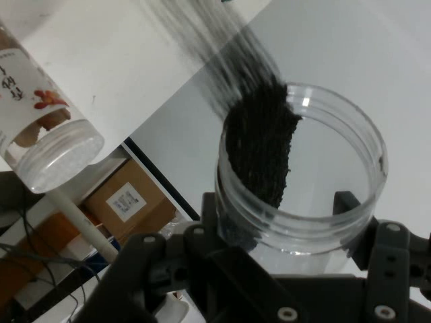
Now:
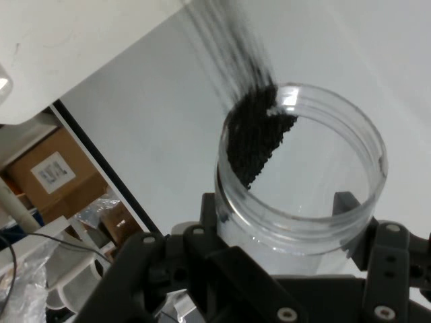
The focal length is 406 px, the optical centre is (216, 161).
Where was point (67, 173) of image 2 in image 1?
[138, 201]
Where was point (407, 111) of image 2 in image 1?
out of view
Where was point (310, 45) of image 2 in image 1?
[364, 54]
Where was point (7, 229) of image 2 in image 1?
[89, 258]
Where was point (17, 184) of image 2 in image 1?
[95, 216]
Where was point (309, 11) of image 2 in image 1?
[359, 21]
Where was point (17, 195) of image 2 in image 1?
[96, 225]
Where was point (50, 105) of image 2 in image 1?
[122, 143]
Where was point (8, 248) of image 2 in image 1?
[94, 277]
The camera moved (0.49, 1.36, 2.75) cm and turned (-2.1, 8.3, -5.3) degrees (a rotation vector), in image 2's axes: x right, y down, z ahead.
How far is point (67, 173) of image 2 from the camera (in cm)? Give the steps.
Same point in image 1: (138, 201)
Lens distortion: small
Corrected for the turn = (138, 201) rotated by (2.1, -8.3, 5.3) degrees = (72, 177)
Shift in x = 72 - 67 = 5 px, too small to triangulate
Depth by eye ≈ 130.0 cm
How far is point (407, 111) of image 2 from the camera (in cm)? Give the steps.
Same point in image 1: out of view, so can't triangulate
Depth by eye ≈ 101.6 cm
